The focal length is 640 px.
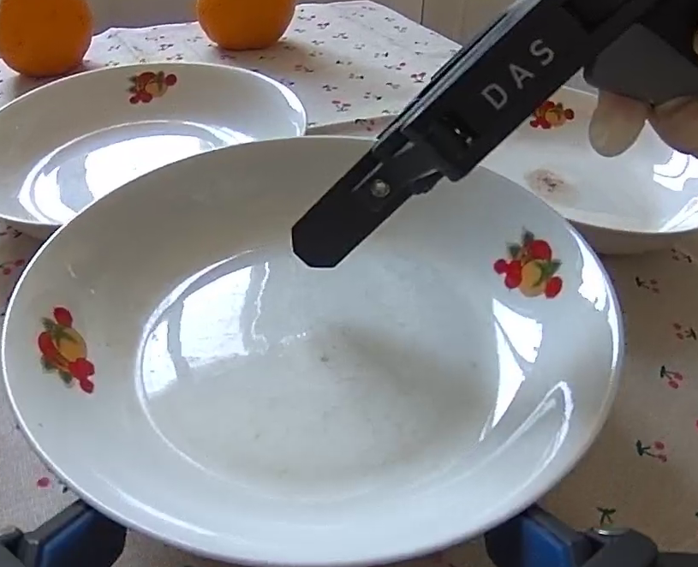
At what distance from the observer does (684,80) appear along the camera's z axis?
0.182 metres

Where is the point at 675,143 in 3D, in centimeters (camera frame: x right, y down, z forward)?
(11.1, -4.9, 19.4)

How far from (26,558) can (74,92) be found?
33.3cm

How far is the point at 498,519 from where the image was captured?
114 mm

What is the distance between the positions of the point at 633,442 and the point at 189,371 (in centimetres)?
15.5

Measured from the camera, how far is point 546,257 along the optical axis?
0.193m

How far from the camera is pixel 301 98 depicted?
429 millimetres

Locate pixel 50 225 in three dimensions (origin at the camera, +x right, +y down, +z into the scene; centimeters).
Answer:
(-12.6, -2.7, 25.0)

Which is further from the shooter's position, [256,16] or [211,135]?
[256,16]

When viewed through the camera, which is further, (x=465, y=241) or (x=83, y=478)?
(x=465, y=241)

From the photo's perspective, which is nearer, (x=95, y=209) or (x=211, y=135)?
(x=95, y=209)

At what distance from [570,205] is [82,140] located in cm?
27.9

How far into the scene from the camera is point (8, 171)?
1.003 feet

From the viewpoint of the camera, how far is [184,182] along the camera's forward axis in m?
0.218

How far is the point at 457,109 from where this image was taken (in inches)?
5.97

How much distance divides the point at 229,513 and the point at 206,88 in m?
0.302

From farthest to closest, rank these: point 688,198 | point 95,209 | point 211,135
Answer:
point 211,135, point 688,198, point 95,209

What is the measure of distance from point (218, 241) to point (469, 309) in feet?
0.290

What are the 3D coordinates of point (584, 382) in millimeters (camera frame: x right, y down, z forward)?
(57, 23, 147)

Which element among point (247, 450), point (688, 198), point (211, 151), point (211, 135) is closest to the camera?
point (247, 450)

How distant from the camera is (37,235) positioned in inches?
10.22

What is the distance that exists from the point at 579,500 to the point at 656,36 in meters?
0.149

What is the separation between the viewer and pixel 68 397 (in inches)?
6.01
